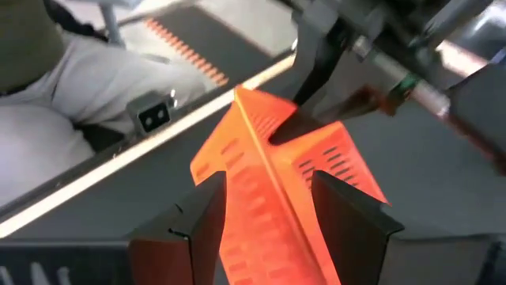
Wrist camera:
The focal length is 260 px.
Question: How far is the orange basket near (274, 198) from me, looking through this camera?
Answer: 11.2cm

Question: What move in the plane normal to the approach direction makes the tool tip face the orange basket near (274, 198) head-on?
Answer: 0.1cm left; 0.6cm down

